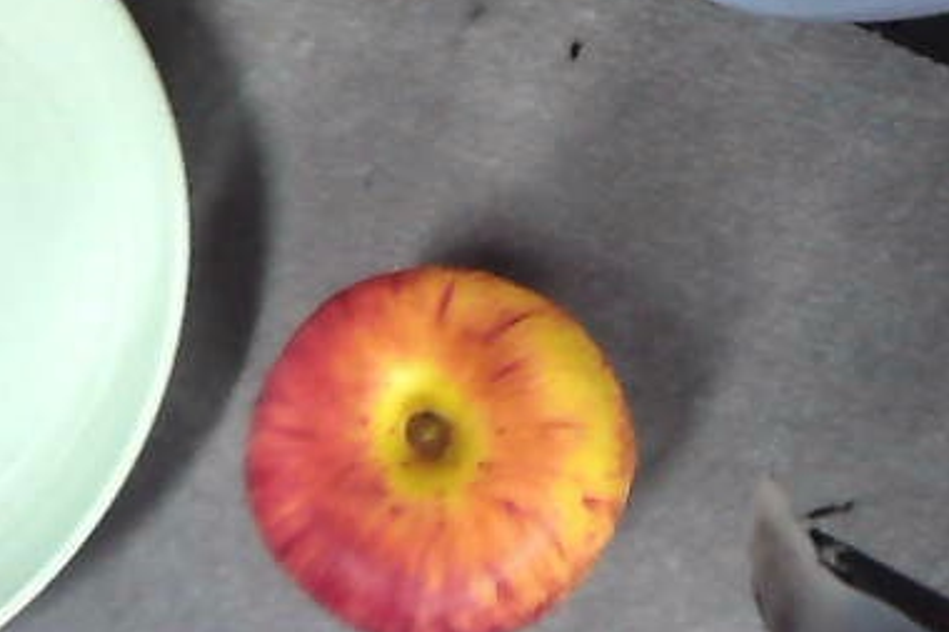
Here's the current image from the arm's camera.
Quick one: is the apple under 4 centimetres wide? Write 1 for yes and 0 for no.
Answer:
0
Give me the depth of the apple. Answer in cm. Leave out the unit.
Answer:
19.5
